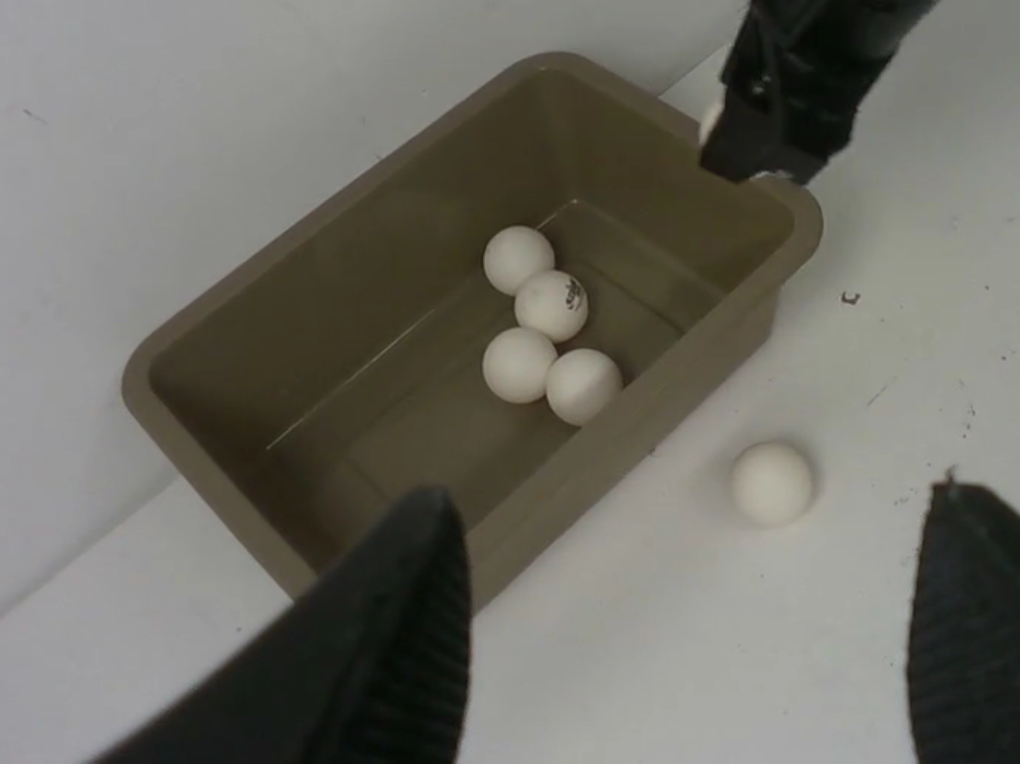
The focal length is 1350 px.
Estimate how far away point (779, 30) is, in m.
0.48
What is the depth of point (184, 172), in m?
0.65
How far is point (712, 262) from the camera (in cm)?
73.9
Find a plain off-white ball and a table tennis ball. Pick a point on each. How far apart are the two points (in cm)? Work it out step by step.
Plain off-white ball: pixel (769, 467), depth ≈ 62.8 cm
Table tennis ball: pixel (516, 358), depth ≈ 69.4 cm
Difference across the image ≈ 13.3 cm
Depth difference = 69.4 - 62.8 = 6.6 cm
Total distance = sqrt(difference across the image^2 + depth difference^2) = sqrt(13.3^2 + 6.6^2) = 14.8 cm
